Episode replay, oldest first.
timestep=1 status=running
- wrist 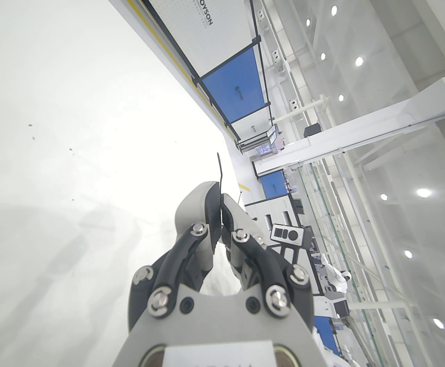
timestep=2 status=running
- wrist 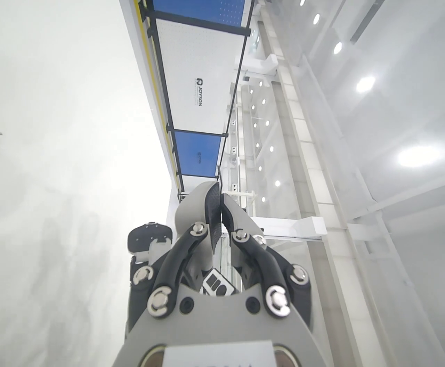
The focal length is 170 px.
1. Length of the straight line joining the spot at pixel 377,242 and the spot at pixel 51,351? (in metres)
Measured in 3D, the distance from the spot at pixel 377,242 to the spot at pixel 51,351 is 3.12m.
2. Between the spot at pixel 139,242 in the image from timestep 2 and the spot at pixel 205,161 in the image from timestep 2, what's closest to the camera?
Between the spot at pixel 139,242 in the image from timestep 2 and the spot at pixel 205,161 in the image from timestep 2, the one that comes first in depth is the spot at pixel 139,242 in the image from timestep 2.
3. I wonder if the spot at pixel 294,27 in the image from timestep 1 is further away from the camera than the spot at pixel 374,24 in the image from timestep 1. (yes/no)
Yes.
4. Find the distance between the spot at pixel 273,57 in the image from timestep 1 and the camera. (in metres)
The spot at pixel 273,57 in the image from timestep 1 has a depth from the camera of 4.02m.
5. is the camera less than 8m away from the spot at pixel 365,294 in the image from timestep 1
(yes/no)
Yes.
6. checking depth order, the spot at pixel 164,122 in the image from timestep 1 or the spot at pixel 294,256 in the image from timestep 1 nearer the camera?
Comparing how far the spot at pixel 164,122 in the image from timestep 1 and the spot at pixel 294,256 in the image from timestep 1 are from the camera, the nearer is the spot at pixel 294,256 in the image from timestep 1.
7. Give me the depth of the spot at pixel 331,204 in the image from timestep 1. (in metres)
From the look of it, the spot at pixel 331,204 in the image from timestep 1 is 4.24m from the camera.
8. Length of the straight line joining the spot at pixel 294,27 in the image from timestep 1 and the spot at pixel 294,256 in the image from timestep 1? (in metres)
Measured point to point, the spot at pixel 294,27 in the image from timestep 1 and the spot at pixel 294,256 in the image from timestep 1 are 5.84m apart.
